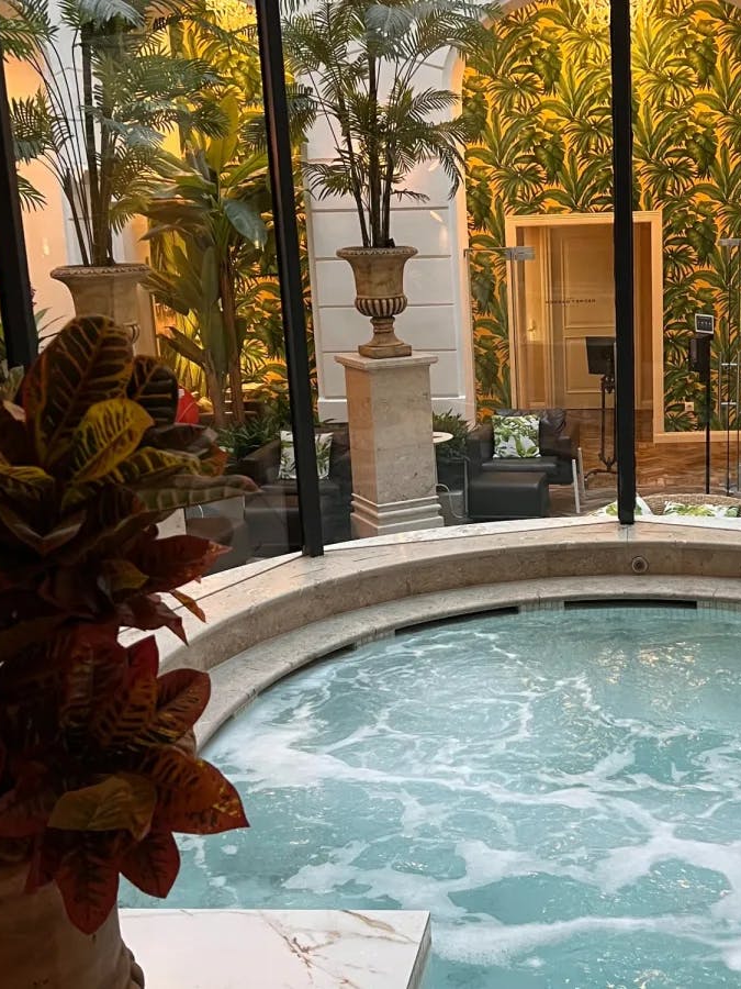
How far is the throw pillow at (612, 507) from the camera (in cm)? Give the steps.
Opposite edges: (590, 515), (654, 515)
Actual size ~ 35.4 cm
Size in the image = 654 - 590 = 64 px
Focal length ~ 1190 px
Depth = focal length * actual size / size in the image = 1190 * 35.4 / 64 = 658.2 cm
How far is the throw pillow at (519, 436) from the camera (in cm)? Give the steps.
Opposite edges: (493, 436), (539, 436)
Actual size ~ 25.4 cm
Size in the image = 539 - 493 = 46 px
Depth = focal length * actual size / size in the image = 1190 * 25.4 / 46 = 657.1 cm
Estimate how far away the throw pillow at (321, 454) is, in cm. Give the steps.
Opposite edges: (280, 455), (331, 455)
Actual size ~ 26.3 cm
Size in the image = 331 - 280 = 51 px
Depth = focal length * actual size / size in the image = 1190 * 26.3 / 51 = 613.7 cm
